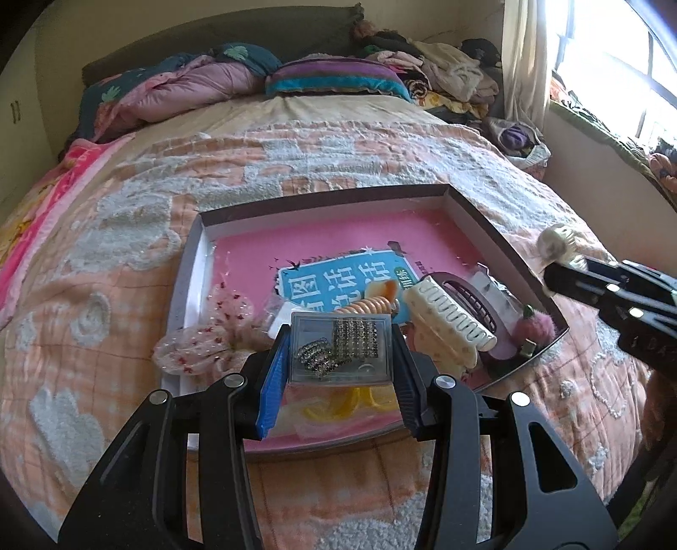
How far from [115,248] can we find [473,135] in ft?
2.640

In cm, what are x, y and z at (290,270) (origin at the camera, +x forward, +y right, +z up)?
(23.9, -4.4, -0.1)

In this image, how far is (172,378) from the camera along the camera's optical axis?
0.433ft

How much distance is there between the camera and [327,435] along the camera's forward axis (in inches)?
5.24

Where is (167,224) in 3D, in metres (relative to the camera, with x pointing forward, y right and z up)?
(0.281, -0.219, 0.058)

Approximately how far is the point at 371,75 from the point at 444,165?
2.507 ft

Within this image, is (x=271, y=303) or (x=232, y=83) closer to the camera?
(x=271, y=303)

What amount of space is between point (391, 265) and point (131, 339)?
0.829 ft

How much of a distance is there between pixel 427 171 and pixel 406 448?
0.400 m

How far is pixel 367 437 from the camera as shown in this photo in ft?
0.375

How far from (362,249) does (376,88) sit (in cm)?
98.9

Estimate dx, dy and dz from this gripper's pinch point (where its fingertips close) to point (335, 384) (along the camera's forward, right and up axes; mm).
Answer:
(-38, -1, -9)

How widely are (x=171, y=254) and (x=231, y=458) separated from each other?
10.39 inches

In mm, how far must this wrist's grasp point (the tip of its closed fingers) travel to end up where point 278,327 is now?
46

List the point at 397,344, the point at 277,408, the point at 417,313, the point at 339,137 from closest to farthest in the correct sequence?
the point at 277,408, the point at 397,344, the point at 417,313, the point at 339,137

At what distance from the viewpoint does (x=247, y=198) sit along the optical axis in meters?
0.317

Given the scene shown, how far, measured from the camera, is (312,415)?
13.4cm

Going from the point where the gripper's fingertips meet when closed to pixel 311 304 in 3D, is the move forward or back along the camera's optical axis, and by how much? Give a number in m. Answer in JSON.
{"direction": "forward", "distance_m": 0.079}

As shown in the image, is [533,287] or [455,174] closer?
[533,287]

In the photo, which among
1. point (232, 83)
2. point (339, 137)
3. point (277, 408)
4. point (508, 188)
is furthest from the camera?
point (232, 83)

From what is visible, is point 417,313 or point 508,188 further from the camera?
point 508,188

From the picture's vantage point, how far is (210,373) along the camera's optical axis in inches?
5.50

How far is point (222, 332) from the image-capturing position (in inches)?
6.31

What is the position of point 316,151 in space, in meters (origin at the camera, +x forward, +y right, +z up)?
(0.439, -0.039, 0.214)

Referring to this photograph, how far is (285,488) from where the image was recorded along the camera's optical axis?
11.5cm

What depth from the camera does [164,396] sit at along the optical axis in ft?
0.202

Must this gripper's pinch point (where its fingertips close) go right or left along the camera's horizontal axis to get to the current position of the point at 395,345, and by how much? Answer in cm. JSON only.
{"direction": "right", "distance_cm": 2.4}
